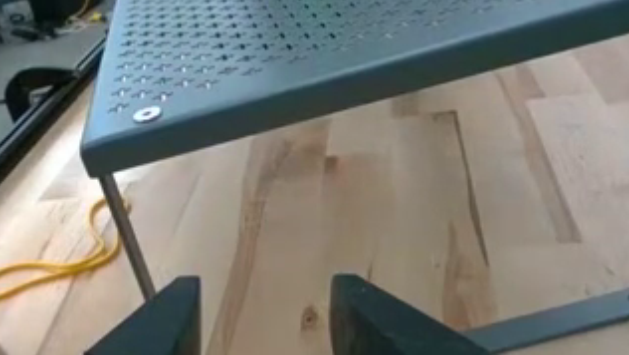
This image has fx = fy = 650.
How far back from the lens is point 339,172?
Approximately 419 millimeters
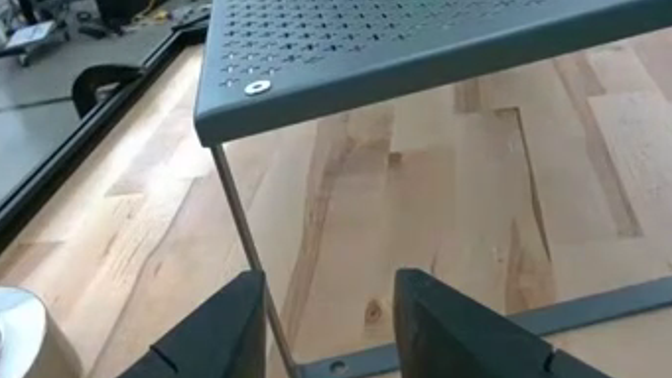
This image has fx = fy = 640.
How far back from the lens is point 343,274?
Approximately 341 millimeters
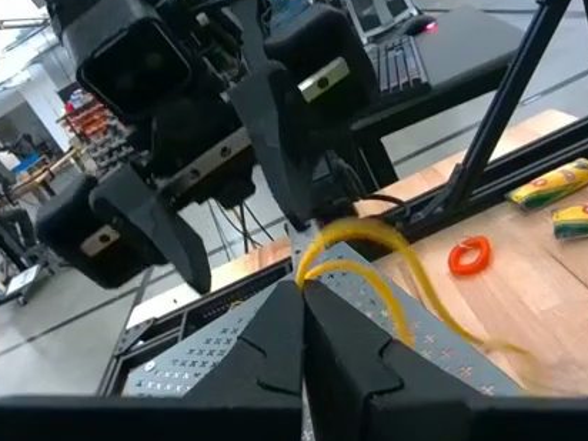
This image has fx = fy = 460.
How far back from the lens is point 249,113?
Approximately 202 millimeters
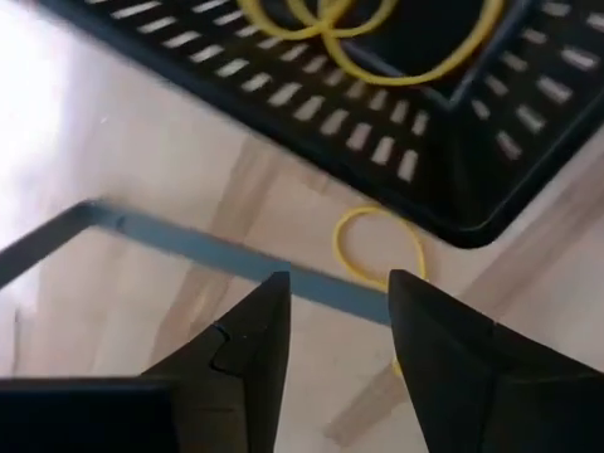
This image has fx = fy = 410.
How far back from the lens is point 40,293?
Approximately 247 millimeters
